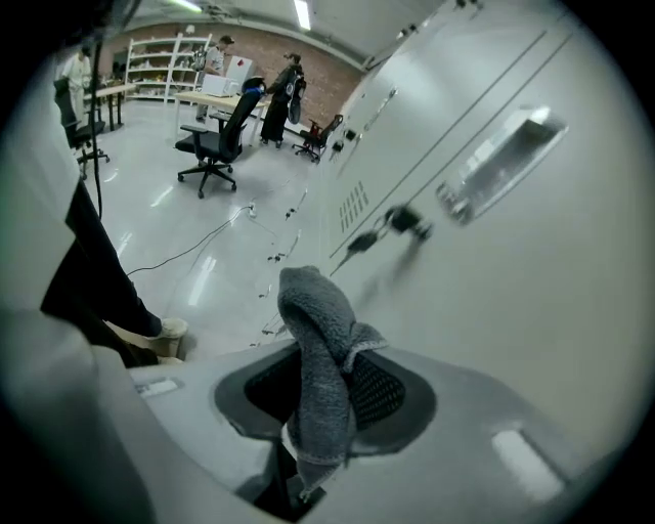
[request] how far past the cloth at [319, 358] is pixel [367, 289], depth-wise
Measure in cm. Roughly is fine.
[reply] 7
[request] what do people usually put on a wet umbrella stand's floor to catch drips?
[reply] a tray or mat
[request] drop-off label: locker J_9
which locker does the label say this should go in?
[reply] it should go in locker J_9.
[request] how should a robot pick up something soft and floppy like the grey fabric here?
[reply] pinch it firmly near the middle
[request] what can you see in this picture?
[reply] there's a grey cloth, metal cabinets with keys in the locks, office chairs, tables, white shelves and a few people.
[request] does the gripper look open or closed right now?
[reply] closed on something
